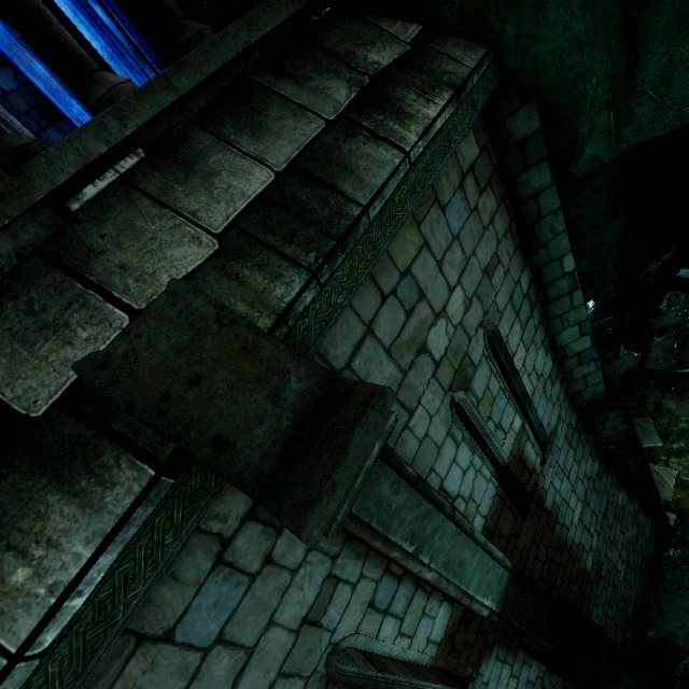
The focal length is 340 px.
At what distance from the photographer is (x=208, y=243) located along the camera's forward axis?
199 cm

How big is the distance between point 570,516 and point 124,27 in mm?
10360

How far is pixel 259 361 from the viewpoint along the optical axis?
1783 millimetres

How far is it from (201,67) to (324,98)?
0.84 meters

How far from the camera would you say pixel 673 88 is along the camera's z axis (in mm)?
3414

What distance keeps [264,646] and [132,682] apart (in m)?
0.81

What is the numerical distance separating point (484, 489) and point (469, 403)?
1.29m

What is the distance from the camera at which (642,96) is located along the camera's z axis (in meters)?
3.46

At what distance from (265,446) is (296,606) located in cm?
160

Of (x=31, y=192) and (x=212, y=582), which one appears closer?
(x=31, y=192)

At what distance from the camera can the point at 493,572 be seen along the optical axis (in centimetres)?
333

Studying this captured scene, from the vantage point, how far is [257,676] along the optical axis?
2273 millimetres

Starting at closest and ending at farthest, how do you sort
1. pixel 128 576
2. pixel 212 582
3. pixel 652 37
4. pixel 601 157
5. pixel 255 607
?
pixel 128 576, pixel 212 582, pixel 255 607, pixel 652 37, pixel 601 157

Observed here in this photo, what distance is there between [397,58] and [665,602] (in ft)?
47.6

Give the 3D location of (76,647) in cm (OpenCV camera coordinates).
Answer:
(-110, 125, 142)

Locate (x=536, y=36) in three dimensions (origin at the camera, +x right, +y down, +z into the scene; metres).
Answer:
(1.66, -2.67, 2.98)

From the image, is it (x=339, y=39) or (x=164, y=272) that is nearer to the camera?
(x=164, y=272)

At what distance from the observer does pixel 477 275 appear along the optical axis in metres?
3.76

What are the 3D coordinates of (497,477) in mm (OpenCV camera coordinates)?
(2009, 1741, 4512)

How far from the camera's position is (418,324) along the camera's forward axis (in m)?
3.12

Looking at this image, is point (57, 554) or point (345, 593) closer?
point (57, 554)

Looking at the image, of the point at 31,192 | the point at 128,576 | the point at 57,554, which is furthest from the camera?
the point at 31,192

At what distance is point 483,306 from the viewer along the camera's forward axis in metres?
3.92
